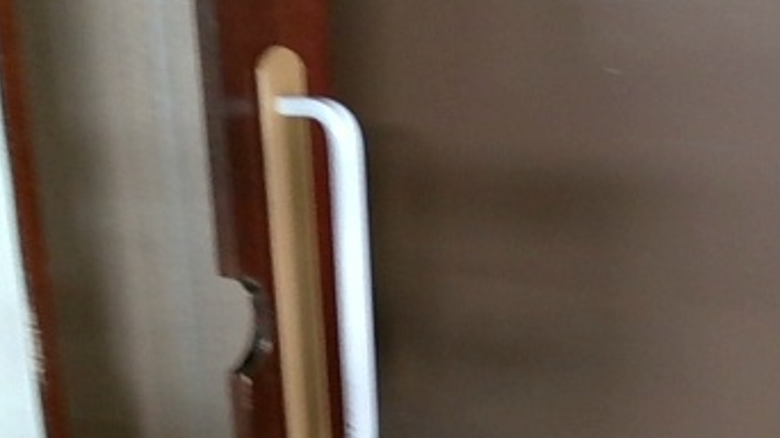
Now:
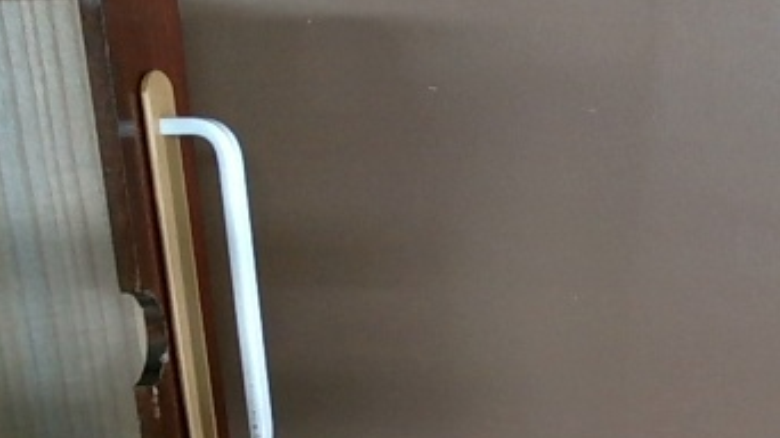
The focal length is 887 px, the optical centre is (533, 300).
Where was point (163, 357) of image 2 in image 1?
[264, 345]
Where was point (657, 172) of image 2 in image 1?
out of view
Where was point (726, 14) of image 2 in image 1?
out of view
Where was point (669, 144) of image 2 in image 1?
out of view
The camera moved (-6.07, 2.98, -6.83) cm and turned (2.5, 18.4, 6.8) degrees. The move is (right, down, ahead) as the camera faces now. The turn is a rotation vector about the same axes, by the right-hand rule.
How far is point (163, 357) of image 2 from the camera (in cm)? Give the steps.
Match in image 1: (264, 345)
Lens distortion: small
Without the rotation = (264, 345) rotated by (-2.5, -18.4, -6.8) degrees = (-84, 451)
Shift in x = -84 - 163 = -247 px
Pixels from centre = -84 - 533 = -617 px
Depth = (focal length × move right - pixels from centre × move ahead) / shift = (887 × (-6.07) - (-617) × (-6.83)) / (-247) = (-5384.09 - 4214.11) / (-247) = -9598.2 / (-247) = 38.9 cm
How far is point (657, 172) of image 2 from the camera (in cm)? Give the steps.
Match in image 1: out of view, so can't triangulate
Depth by eye ≈ 53.6 cm
